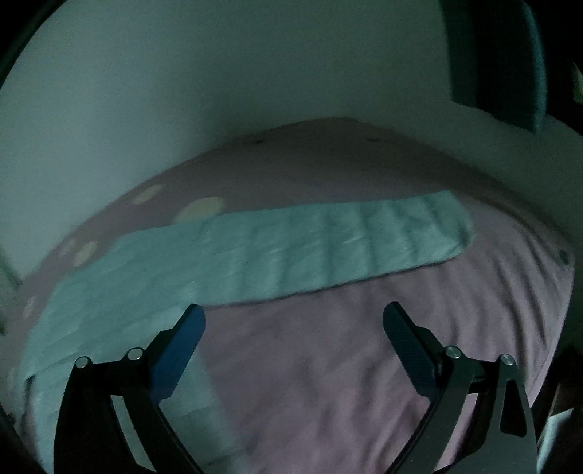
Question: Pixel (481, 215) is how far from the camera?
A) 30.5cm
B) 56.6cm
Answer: A

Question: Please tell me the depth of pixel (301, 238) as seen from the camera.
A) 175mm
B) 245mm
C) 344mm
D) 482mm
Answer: C

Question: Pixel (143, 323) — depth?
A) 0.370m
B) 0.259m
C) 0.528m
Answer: B

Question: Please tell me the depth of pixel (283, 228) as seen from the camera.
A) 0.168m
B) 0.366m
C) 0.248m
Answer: B

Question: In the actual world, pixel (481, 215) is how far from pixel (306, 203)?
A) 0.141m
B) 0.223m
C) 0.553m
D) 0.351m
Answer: D

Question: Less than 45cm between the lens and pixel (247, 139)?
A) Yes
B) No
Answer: B

